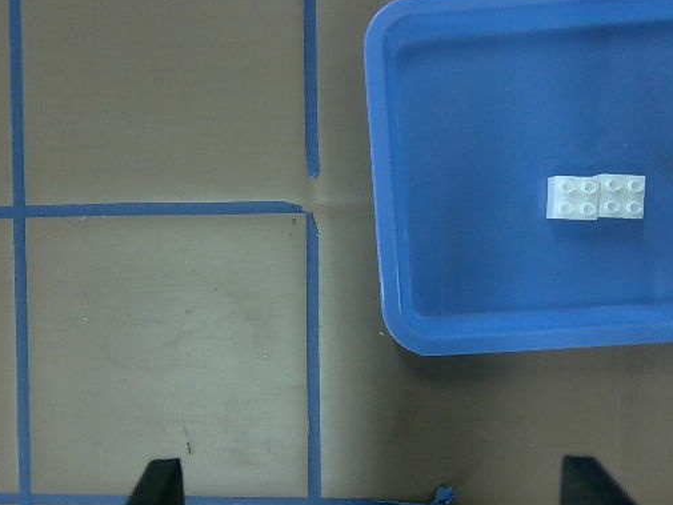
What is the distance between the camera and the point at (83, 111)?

49.4 cm

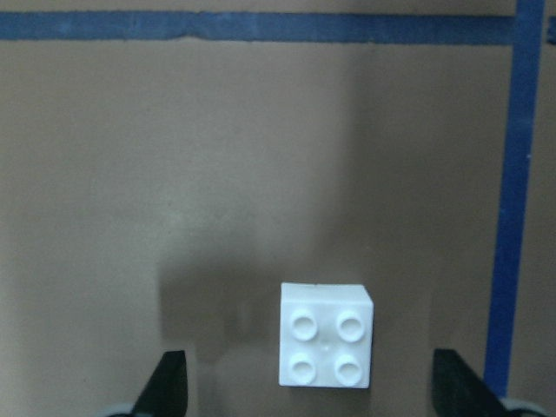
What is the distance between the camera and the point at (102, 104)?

15.5 cm

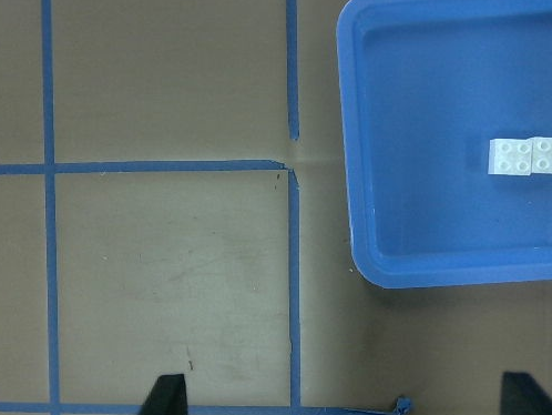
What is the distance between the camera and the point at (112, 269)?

51.5 cm

